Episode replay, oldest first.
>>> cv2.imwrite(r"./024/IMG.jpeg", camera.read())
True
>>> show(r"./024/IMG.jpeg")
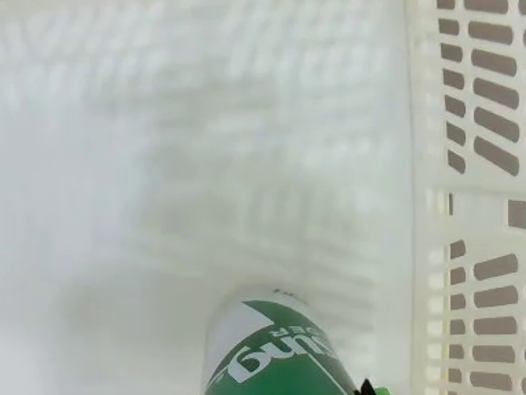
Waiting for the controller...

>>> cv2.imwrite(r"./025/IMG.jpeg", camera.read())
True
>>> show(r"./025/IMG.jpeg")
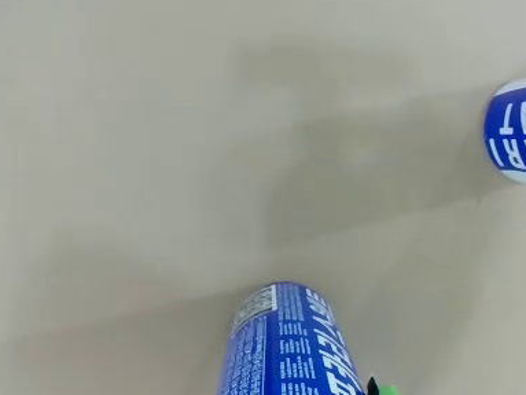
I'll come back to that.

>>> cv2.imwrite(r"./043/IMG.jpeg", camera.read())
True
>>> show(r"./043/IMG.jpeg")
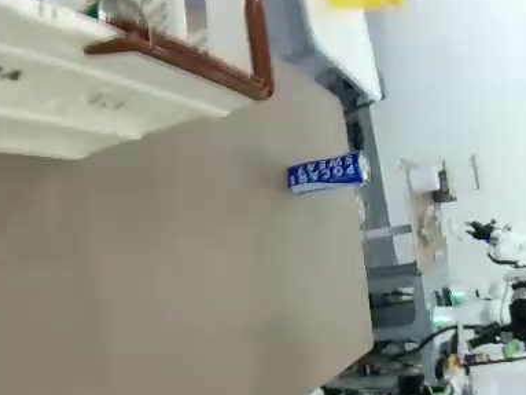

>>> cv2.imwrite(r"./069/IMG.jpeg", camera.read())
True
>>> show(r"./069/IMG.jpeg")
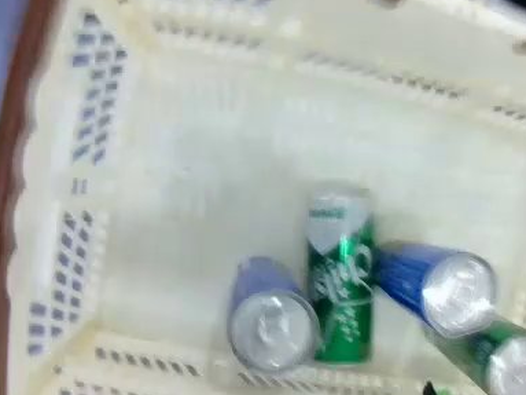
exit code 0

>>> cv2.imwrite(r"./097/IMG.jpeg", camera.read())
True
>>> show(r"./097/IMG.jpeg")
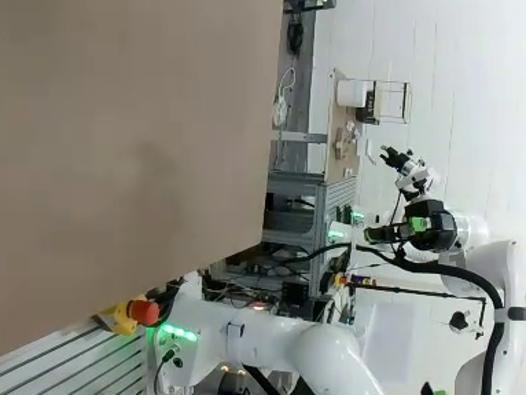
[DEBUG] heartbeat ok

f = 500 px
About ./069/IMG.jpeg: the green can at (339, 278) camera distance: 349 mm
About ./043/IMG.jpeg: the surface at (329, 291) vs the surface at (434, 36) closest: the surface at (329, 291)
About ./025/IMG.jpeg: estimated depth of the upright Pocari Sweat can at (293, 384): 112 mm
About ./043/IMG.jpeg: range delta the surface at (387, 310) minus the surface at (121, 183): 2257 mm
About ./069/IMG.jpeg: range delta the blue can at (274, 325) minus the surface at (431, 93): -90 mm
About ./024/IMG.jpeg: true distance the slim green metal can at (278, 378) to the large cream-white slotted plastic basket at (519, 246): 102 mm
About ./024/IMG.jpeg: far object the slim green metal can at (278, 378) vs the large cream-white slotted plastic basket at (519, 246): the large cream-white slotted plastic basket
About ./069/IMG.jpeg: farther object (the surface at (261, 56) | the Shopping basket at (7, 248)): the surface at (261, 56)
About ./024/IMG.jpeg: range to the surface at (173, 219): 225 mm
